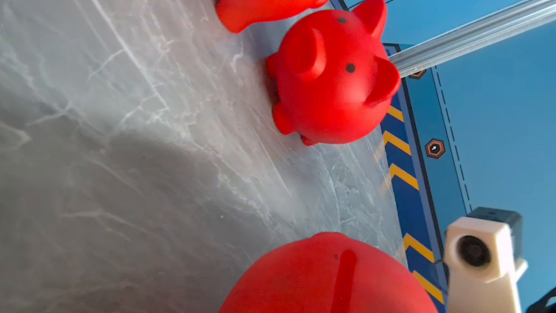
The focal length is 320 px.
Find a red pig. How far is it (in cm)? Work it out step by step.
Pixel: (331, 68)
Edge pixels: (278, 86), (392, 64)
Size in pixels = √((392 - 278)² + (86 - 64)²) = 116 px
Real size ≈ 9.0 cm
Depth = focal length × real size / size in pixels = 320 × 9.0 / 116 = 24.8 cm
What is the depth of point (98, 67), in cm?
14.3
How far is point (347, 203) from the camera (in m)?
0.419
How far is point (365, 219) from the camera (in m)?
0.478
